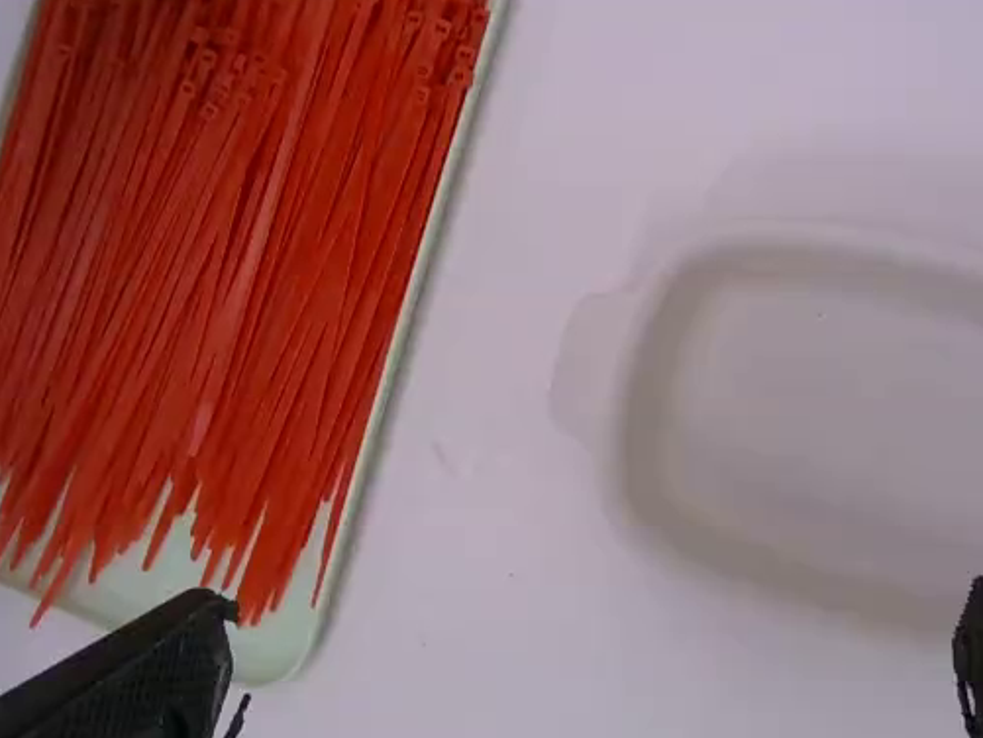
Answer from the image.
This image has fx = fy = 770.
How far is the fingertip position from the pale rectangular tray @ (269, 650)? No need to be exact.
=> Approximately 325mm.
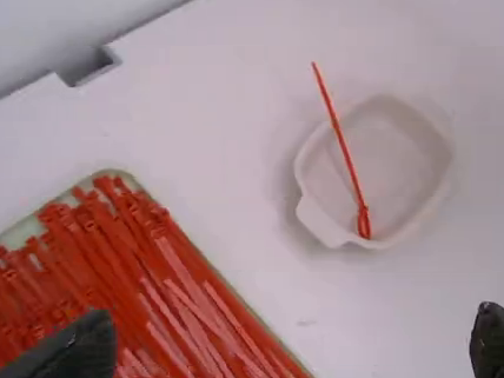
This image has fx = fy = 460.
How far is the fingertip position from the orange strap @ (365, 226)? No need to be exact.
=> Approximately 417mm.
